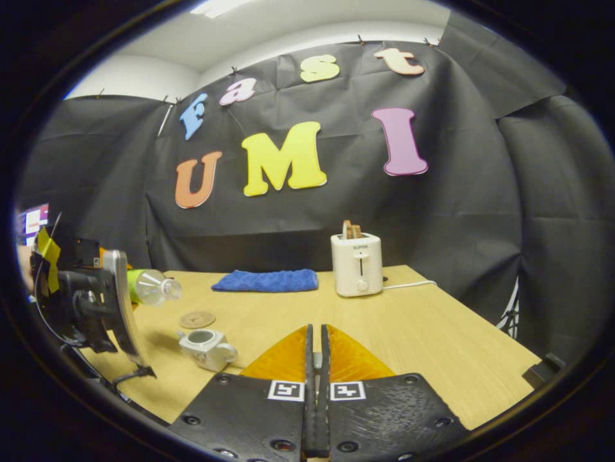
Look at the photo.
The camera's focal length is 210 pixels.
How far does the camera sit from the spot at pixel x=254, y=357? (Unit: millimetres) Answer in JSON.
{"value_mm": 259}
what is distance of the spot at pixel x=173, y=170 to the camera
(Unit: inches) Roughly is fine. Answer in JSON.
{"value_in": 39}
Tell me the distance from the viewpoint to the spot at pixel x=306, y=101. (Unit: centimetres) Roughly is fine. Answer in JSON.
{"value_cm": 76}
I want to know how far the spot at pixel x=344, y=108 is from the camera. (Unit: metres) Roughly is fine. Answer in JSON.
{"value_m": 0.70}
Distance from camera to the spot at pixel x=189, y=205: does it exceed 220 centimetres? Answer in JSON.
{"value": false}
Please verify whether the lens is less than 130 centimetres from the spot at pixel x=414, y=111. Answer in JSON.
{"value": true}
